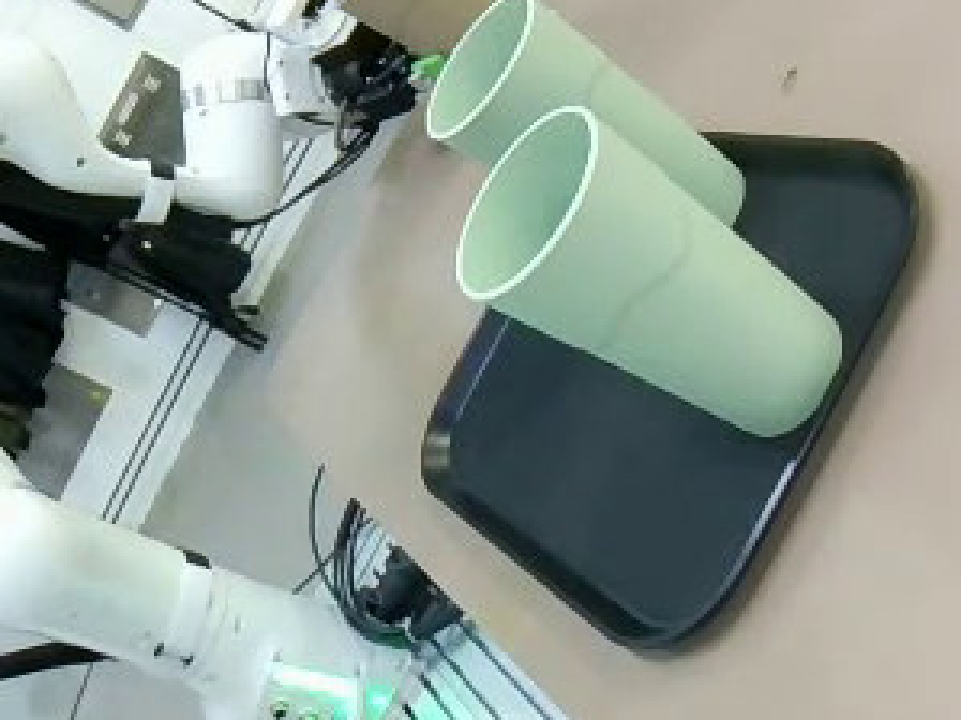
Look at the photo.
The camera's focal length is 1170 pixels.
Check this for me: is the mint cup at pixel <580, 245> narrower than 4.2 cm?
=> Nope
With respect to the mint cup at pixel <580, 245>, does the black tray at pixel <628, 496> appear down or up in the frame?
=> Down
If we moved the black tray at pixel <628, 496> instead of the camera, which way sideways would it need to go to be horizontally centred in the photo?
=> Left
